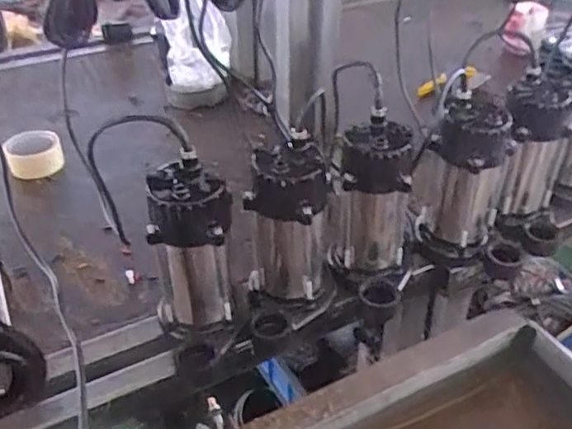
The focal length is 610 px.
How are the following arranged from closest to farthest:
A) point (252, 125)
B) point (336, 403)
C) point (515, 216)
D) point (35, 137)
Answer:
point (336, 403)
point (515, 216)
point (35, 137)
point (252, 125)

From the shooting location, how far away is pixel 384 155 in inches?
28.43

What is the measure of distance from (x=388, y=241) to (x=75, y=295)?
43.3 centimetres

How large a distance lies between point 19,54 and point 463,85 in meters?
1.050

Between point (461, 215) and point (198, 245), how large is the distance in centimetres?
36.7

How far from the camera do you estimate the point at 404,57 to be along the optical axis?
1.142 metres

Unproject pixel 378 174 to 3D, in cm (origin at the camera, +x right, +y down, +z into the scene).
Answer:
(11.4, -4.9, 74.9)

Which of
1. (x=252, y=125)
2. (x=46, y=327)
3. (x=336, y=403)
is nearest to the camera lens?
(x=336, y=403)

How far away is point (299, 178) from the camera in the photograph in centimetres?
69.5

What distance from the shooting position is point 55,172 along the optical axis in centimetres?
105.5

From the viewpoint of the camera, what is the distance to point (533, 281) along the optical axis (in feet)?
5.472

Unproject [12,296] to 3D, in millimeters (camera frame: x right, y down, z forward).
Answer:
(-358, 108, 823)

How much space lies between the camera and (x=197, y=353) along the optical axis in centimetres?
76.4

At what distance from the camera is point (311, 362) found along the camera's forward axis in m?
1.434

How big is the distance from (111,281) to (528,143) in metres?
0.611

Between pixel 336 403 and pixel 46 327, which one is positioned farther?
pixel 46 327

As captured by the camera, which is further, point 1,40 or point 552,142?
point 552,142

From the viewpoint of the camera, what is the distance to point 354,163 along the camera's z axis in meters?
0.743

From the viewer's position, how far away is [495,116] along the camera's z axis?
2.498 ft

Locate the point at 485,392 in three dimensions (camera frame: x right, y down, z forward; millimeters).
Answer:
(267, 238, 809)

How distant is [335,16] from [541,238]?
49.7 centimetres

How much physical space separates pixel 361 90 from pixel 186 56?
496mm

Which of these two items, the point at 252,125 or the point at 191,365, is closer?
the point at 191,365
